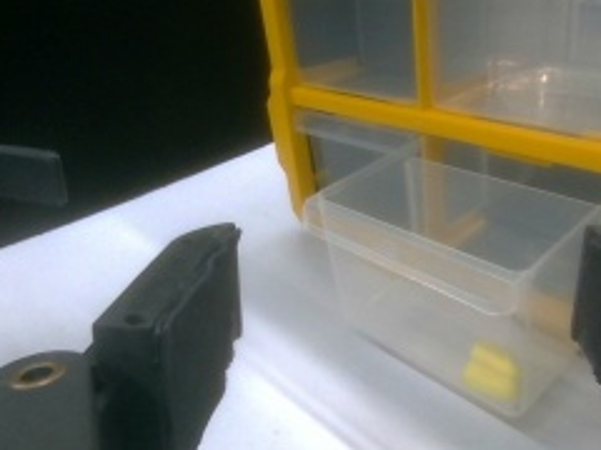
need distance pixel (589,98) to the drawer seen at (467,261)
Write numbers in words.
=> ten centimetres
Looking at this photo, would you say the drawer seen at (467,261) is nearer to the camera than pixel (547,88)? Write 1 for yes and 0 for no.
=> 1
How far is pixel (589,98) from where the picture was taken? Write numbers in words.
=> twenty-three centimetres
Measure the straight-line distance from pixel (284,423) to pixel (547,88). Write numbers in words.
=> twenty-one centimetres
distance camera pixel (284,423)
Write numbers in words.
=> twenty-eight centimetres
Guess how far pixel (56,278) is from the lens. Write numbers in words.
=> forty-four centimetres
